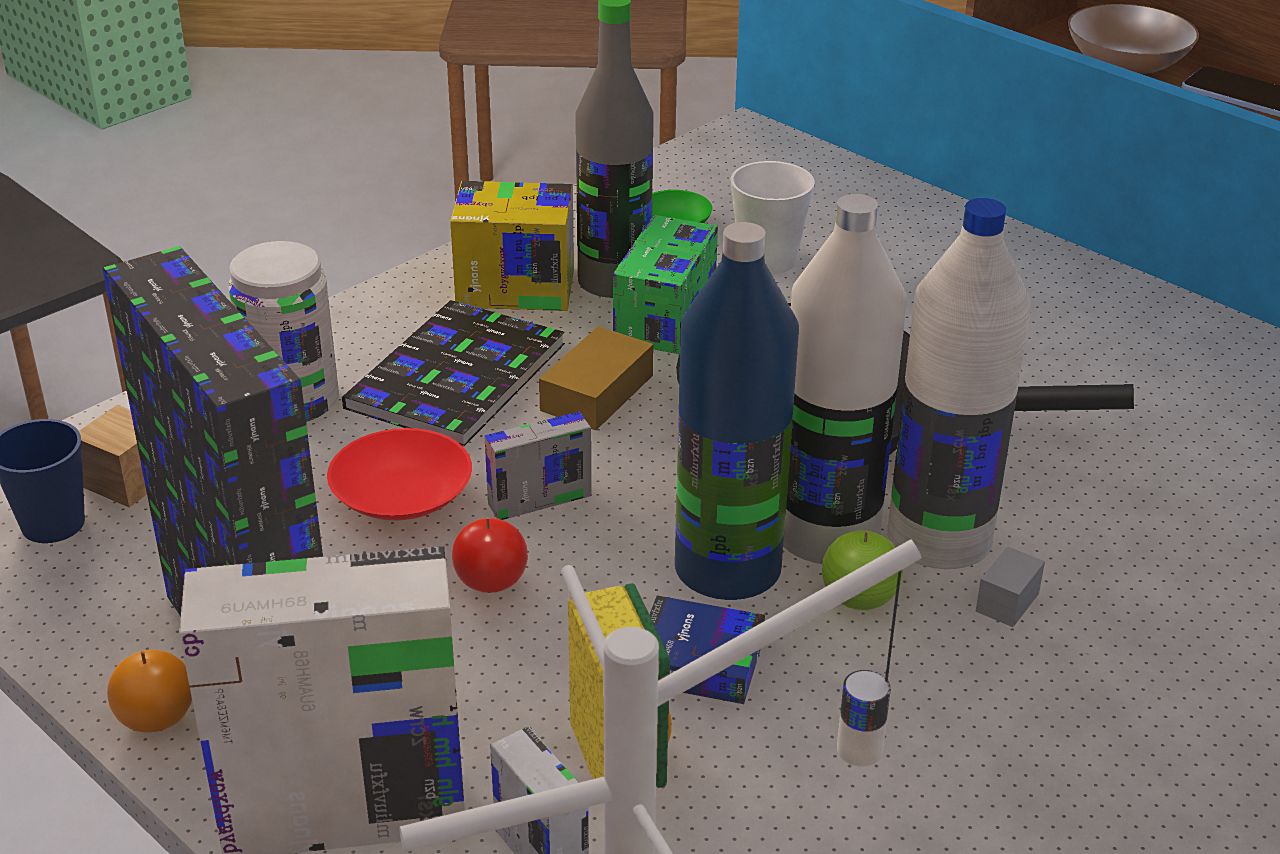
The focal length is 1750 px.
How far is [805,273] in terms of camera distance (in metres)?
1.325

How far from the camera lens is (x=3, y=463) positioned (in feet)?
4.712

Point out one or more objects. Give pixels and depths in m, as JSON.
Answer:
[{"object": "block", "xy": [596, 376], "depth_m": 1.592}]

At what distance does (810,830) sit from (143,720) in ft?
1.570

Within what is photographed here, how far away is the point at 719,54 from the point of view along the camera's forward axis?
4169 millimetres

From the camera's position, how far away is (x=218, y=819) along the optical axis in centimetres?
115.3

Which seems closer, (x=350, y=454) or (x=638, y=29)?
(x=350, y=454)

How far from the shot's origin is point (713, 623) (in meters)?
1.335

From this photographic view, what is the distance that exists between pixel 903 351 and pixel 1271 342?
1.252ft

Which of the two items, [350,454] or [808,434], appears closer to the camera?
[808,434]

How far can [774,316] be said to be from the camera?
4.156ft

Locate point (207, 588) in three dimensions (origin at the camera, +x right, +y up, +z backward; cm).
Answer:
(-27.0, -10.1, -108.9)

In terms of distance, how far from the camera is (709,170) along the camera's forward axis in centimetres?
200.1

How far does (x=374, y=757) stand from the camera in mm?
1141

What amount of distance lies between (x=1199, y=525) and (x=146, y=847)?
1.380 metres

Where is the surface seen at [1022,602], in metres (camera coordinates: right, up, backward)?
(0.301, -0.138, -1.372)

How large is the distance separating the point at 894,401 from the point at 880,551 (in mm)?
118

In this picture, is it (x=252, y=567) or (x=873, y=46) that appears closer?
(x=252, y=567)
